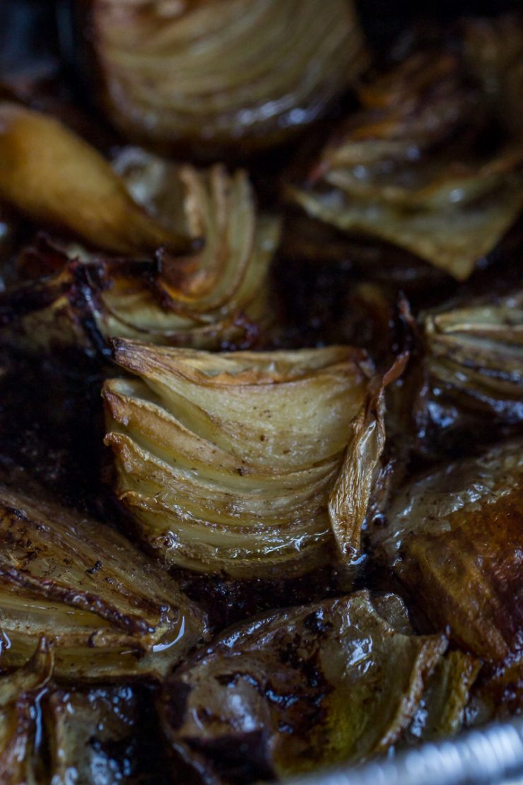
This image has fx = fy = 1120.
**Question:** How far are the onion layer @ (240, 454) and the roasted onion wedge @ (300, 690) from each other?
1: 1.1in 2: 1.9in
**Answer:** 2

**Question:** Looking at this photo, what's the depth of the onion layer @ (240, 454)?
1: 2.8in 2: 15.5in 3: 5.0in 4: 8.8in
**Answer:** 4

**Question:** Now find how far the spot at (280, 311) is from the spot at (355, 217).
1: 2.7in 2: 1.3in 3: 0.6in 4: 5.4in
**Answer:** 2

**Question:** Please tell me the depth of the roasted onion wedge @ (300, 690) as seen from the camera.
1: 7.8in 2: 11.3in 3: 23.4in 4: 16.3in
**Answer:** 1

**Question:** i need the depth for the spot at (355, 217)
1: 17.2in 2: 11.1in
**Answer:** 2

**Question:** Is the camera more than 21in away from the spot at (225, 486)?
1: No 2: Yes
**Answer:** 1

**Question:** How far apart, point to point, are the spot at (447, 404) and the spot at (225, 486)?
1: 4.4in 2: 8.4in 3: 2.3in 4: 1.2in
**Answer:** 3

**Question:** Give the depth of the spot at (280, 311) relative to the camera.
1: 21.6in 2: 43.8in 3: 10.6in 4: 89.1in
**Answer:** 3

